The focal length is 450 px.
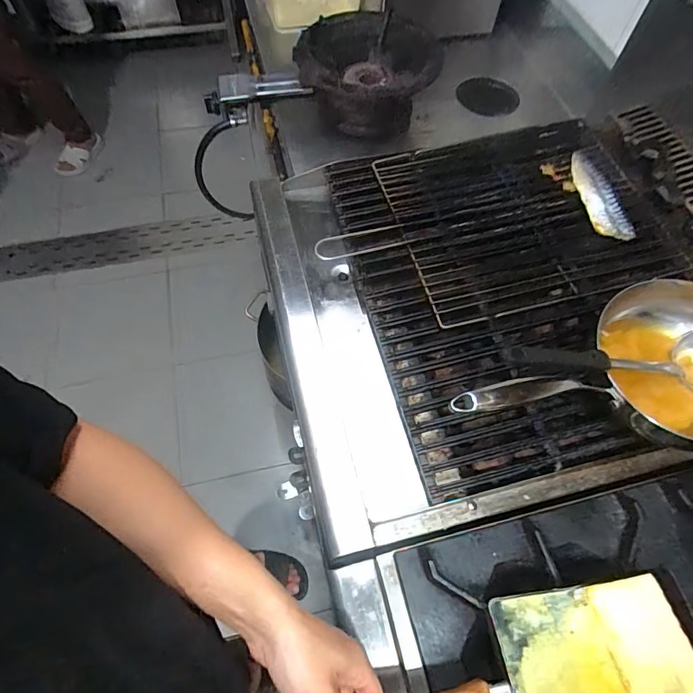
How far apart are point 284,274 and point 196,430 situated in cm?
99.5

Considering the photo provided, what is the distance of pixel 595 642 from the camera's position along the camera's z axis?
1.395 feet

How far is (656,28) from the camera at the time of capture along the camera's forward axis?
2.585 feet

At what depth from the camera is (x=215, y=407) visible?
150.1cm

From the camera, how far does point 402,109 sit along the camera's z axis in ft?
3.326

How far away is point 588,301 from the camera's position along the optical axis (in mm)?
617

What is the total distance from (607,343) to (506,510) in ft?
0.807

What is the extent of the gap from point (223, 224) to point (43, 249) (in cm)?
65.6

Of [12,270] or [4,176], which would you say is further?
[4,176]

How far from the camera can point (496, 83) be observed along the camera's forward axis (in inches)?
43.26

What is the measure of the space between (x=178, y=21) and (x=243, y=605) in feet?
8.200

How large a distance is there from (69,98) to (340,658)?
7.192 feet

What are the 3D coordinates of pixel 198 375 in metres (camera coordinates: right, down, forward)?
(-0.502, 0.100, 1.521)

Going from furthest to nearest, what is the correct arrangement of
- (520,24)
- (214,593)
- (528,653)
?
(520,24) → (528,653) → (214,593)

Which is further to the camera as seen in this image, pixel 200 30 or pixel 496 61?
pixel 200 30

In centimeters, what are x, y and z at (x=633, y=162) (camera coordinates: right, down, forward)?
(47.4, -30.4, 73.8)

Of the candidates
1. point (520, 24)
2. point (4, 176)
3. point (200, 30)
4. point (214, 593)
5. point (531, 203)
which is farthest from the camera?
point (200, 30)

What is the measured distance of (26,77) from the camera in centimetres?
166.2

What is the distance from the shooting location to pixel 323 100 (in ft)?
3.189

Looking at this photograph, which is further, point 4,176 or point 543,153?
point 4,176

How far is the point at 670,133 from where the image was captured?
768 millimetres

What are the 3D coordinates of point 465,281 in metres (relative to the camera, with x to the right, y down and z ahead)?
(0.168, -0.092, 0.630)

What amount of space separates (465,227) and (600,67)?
33.66 inches
